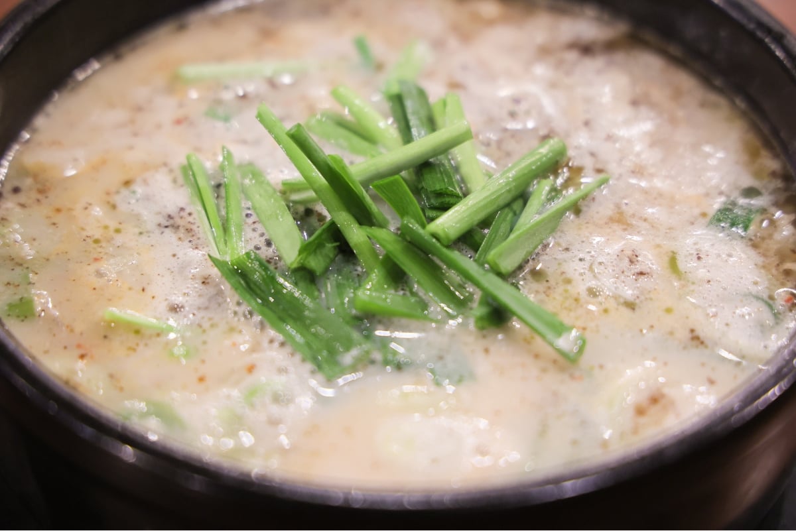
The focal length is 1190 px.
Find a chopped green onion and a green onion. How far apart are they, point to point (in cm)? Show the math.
Chopped green onion: pixel (397, 158), depth: about 24.1 cm
Green onion: pixel (501, 294), depth: about 22.0 cm
Gap across the image: about 3.3 cm
Depth gap = 24.1 - 22.0 = 2.1 cm
Straight-line distance = sqrt(gap across the image^2 + depth gap^2) = sqrt(3.3^2 + 2.1^2) = 3.9 cm
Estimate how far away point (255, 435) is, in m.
0.213
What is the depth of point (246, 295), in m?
0.226
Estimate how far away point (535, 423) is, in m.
0.216
